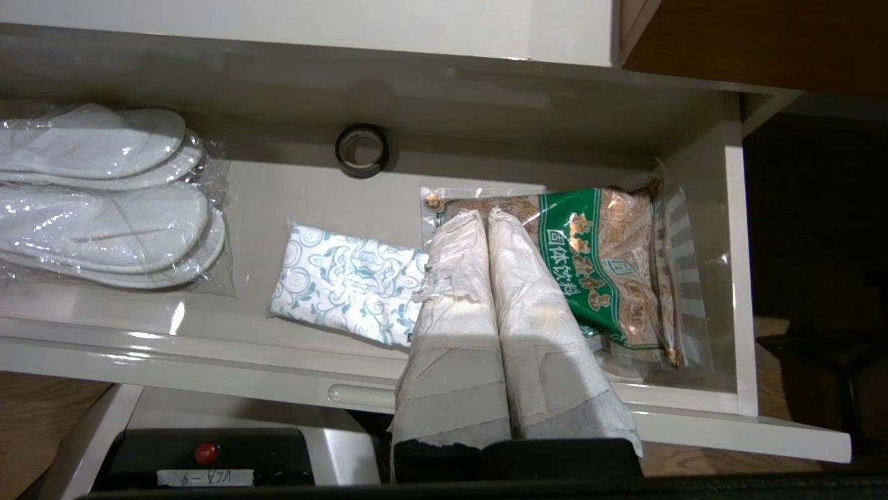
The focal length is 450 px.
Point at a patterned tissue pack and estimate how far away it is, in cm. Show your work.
Pixel: (347, 278)
Edge pixels: (282, 265), (413, 300)
Apparent span = √((413 - 282)² + (300 - 265)²) = 136 px
Actual span ≈ 14.8 cm
Distance = focal length · actual span / apparent span = 450 · 14.8 / 136 = 49.0 cm
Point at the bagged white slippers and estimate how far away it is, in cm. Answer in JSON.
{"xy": [105, 207], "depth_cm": 49.5}
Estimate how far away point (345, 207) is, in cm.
53.2
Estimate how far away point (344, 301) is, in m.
0.466
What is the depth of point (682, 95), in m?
0.393
